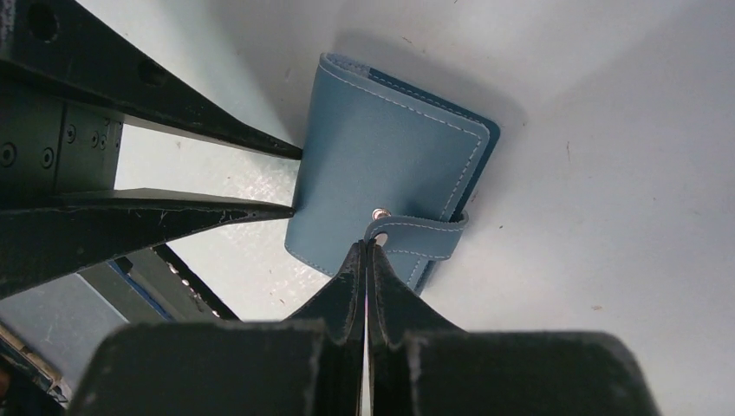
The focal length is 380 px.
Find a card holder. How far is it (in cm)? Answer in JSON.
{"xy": [399, 146], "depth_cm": 14.4}
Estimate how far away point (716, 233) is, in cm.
13.5
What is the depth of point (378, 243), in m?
0.142
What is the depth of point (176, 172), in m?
0.230
